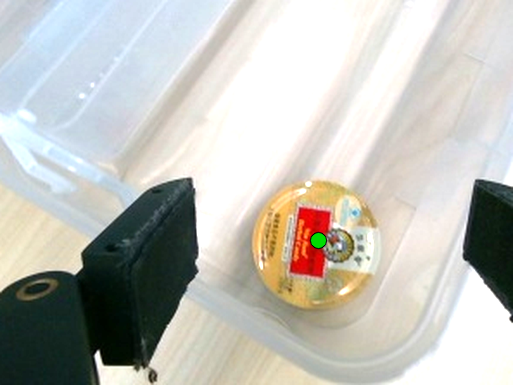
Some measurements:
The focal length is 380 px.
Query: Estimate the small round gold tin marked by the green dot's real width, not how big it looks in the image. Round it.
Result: 3 inches, roughly.
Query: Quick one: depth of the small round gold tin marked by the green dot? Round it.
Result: 8 inches from the camera.
